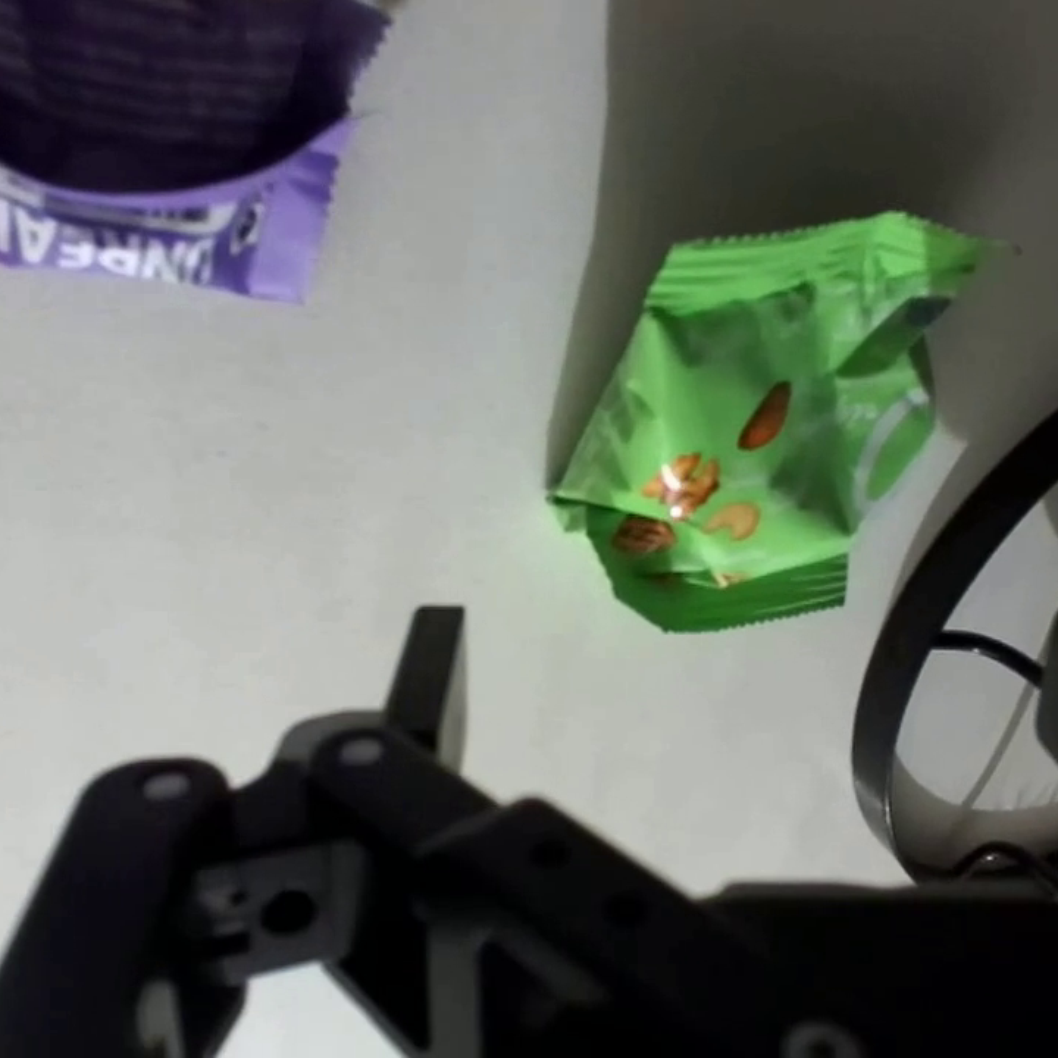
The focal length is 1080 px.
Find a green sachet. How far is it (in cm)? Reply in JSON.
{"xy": [761, 420], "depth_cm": 18.5}
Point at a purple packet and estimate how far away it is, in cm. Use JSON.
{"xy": [103, 137], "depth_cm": 13.5}
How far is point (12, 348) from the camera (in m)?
0.162
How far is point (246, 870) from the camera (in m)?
0.110
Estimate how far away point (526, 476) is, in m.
0.210
